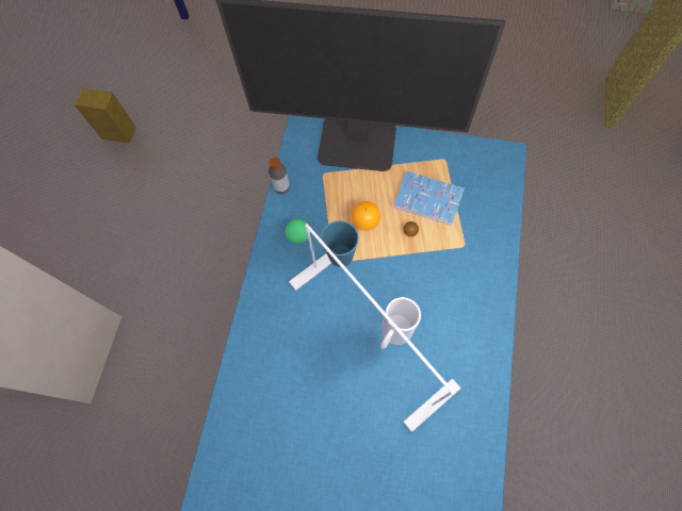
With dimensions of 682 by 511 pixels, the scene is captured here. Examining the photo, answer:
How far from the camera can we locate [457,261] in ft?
4.45

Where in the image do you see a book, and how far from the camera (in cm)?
(428, 198), 140.7 cm

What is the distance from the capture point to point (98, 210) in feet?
8.24

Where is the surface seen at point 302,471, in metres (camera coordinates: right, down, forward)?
(-0.091, 0.505, 1.176)

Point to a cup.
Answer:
(340, 241)

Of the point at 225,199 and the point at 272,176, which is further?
the point at 225,199

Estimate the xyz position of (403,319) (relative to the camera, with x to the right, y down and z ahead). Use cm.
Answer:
(14.1, 14.6, 113.9)

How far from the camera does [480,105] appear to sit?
2.68m

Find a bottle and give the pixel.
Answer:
[278,176]

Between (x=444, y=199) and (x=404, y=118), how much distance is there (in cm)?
24.9

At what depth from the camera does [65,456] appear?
209.0 centimetres

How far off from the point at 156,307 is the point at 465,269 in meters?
1.54

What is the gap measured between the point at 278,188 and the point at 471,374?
0.72 meters

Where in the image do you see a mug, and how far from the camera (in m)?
(403, 318), 1.140 m

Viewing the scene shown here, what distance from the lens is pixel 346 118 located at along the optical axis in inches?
54.53

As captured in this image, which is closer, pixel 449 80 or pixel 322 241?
pixel 322 241

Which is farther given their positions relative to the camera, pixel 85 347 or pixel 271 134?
pixel 271 134

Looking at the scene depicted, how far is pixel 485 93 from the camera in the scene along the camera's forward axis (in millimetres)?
2706

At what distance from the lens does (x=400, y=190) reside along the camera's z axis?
1419mm

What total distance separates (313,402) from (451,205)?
2.117ft

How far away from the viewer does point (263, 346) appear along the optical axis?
1.29 metres
